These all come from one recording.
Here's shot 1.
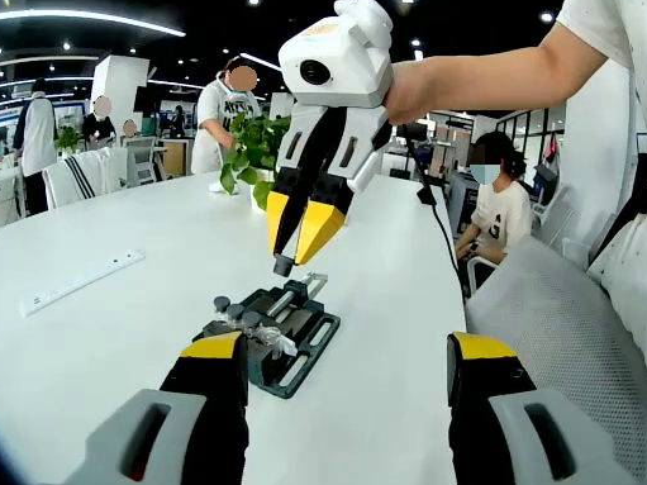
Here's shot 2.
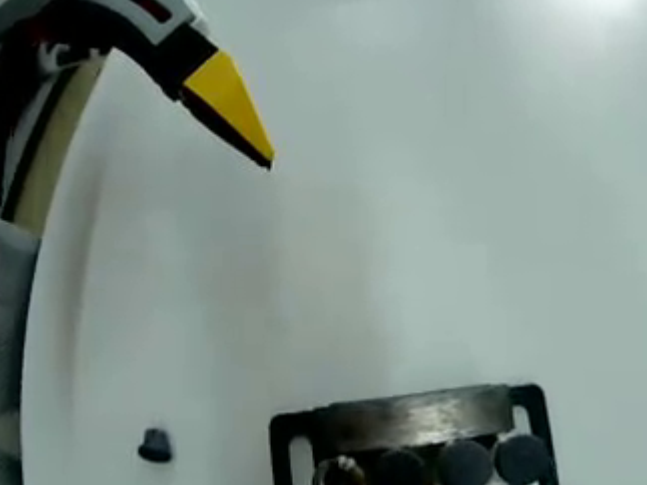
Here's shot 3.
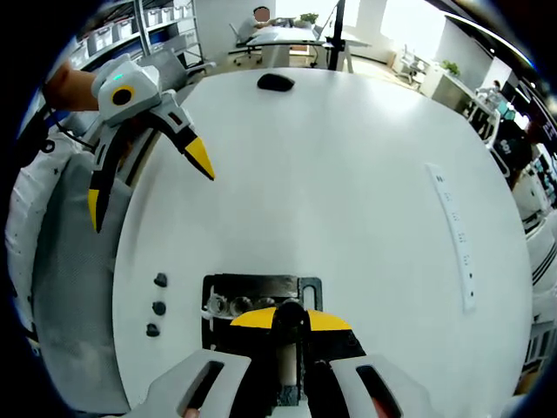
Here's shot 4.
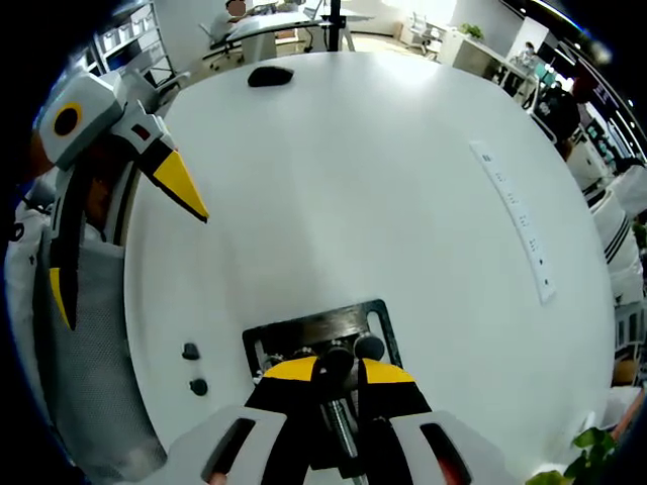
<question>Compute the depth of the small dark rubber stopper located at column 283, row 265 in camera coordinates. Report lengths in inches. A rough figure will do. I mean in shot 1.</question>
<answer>About 8 inches</answer>
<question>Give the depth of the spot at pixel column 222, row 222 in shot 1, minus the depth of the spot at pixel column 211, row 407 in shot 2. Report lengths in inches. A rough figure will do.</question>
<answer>18 inches</answer>
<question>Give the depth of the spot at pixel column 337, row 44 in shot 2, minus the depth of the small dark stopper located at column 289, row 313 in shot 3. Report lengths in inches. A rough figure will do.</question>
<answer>9 inches</answer>
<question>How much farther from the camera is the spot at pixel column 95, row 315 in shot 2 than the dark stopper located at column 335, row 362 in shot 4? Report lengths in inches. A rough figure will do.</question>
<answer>5 inches</answer>
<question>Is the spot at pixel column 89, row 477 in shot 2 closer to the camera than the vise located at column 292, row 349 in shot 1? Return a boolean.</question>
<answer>True</answer>
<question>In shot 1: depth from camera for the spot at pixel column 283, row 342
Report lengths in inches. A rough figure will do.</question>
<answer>About 10 inches</answer>
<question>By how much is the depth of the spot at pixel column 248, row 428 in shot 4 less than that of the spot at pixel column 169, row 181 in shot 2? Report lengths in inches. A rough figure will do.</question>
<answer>9 inches</answer>
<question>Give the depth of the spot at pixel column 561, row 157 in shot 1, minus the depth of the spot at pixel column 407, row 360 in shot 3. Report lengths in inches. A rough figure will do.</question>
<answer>55 inches</answer>
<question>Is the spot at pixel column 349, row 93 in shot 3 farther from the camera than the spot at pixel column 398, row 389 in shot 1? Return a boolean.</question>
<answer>True</answer>
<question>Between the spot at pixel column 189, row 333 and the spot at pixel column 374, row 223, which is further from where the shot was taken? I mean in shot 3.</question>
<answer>The spot at pixel column 374, row 223</answer>
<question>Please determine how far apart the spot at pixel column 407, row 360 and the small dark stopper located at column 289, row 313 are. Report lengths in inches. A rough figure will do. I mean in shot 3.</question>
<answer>About 8 inches</answer>
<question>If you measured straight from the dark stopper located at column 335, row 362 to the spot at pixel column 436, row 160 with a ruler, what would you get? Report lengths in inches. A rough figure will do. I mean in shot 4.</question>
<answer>About 11 inches</answer>
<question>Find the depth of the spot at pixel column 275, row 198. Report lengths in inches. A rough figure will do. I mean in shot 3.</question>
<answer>About 10 inches</answer>
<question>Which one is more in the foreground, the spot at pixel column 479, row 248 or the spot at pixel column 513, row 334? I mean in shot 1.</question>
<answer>The spot at pixel column 513, row 334</answer>
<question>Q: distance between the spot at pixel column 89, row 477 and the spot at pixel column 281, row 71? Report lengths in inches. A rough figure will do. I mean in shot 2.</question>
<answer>About 12 inches</answer>
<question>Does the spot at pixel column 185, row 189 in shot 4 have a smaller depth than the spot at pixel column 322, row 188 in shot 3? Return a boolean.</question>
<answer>True</answer>
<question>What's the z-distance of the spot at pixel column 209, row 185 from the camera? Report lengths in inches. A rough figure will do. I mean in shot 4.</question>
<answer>About 9 inches</answer>
